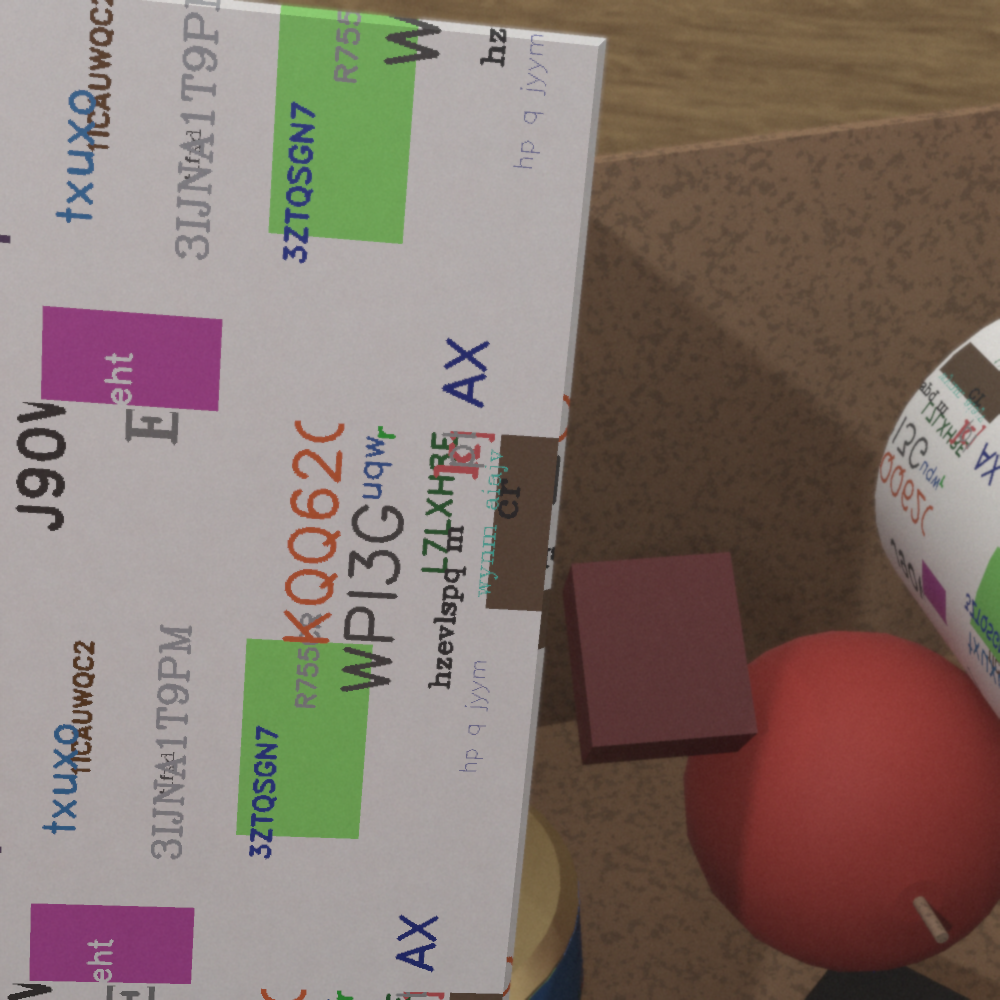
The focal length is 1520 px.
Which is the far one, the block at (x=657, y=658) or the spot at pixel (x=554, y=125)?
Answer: the block at (x=657, y=658)
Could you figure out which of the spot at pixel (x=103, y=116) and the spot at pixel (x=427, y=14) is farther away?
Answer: the spot at pixel (x=427, y=14)
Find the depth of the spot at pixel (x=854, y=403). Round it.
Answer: 40cm
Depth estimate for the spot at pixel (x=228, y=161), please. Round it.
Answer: 13cm
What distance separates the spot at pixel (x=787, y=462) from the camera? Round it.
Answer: 41cm
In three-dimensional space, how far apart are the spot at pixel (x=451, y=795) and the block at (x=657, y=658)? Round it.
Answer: 15cm
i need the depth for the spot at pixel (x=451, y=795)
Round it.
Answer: 15cm
